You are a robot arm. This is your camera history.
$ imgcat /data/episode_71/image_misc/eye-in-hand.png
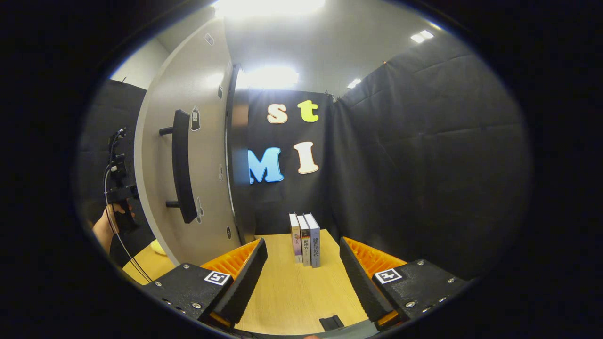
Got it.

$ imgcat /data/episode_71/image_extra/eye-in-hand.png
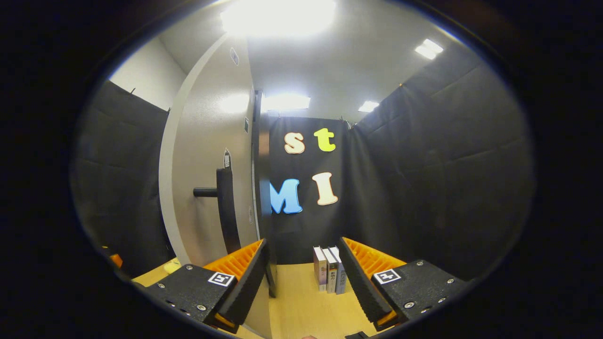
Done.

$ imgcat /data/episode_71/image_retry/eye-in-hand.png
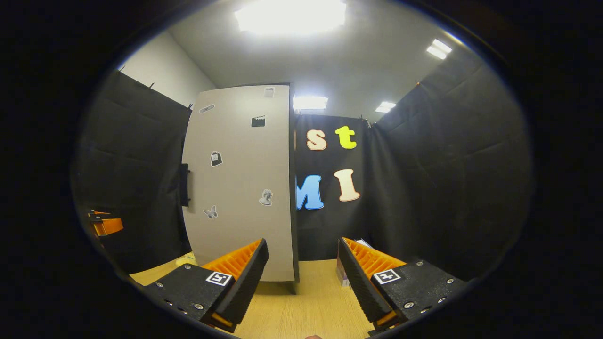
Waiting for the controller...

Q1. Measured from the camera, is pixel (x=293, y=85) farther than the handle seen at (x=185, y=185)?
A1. yes

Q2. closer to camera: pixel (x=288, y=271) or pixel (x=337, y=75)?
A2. It looks like pixel (x=288, y=271) is nearer.

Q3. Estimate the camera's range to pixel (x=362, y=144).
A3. 57.1 inches from the camera.

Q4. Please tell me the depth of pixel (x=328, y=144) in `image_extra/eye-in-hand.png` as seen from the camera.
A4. It's about 57.9 inches away.

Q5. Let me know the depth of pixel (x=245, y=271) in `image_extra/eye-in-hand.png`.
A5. 3.3 inches.

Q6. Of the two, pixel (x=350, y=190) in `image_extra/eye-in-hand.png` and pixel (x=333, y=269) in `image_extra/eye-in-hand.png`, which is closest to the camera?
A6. Pixel (x=333, y=269) in `image_extra/eye-in-hand.png` is in front.

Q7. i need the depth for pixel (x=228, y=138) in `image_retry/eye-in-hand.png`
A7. It's about 19.3 inches away.

